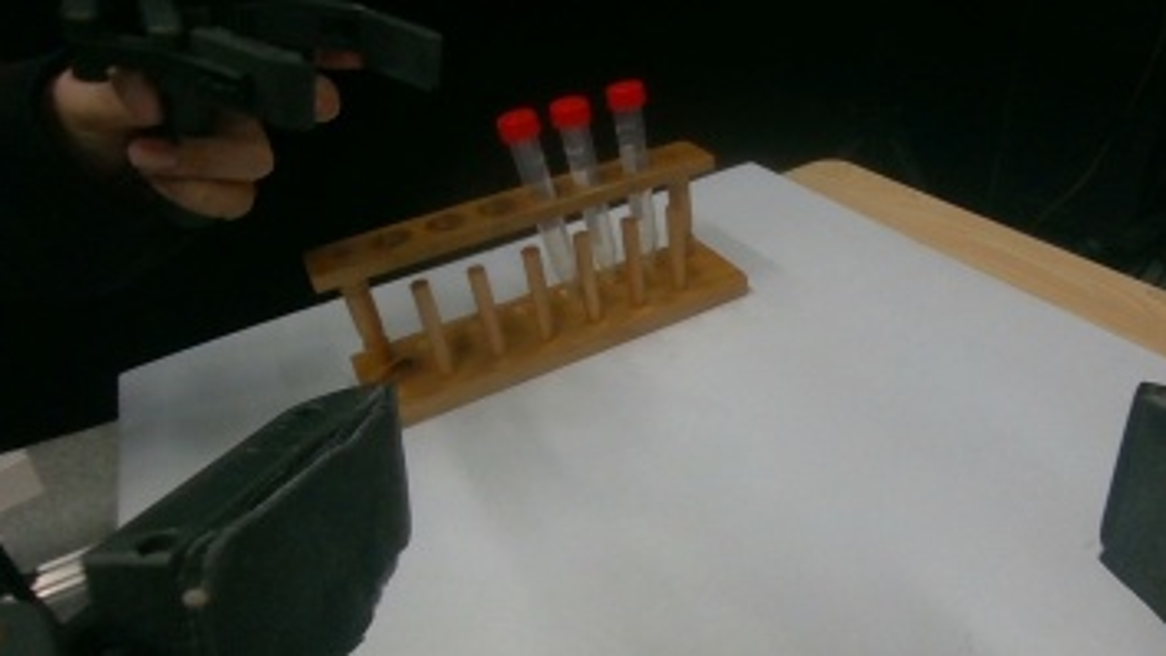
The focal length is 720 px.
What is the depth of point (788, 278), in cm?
48.1
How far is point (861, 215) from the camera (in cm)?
54.4
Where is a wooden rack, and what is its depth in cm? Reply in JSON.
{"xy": [479, 351], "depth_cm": 41.6}
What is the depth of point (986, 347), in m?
0.404
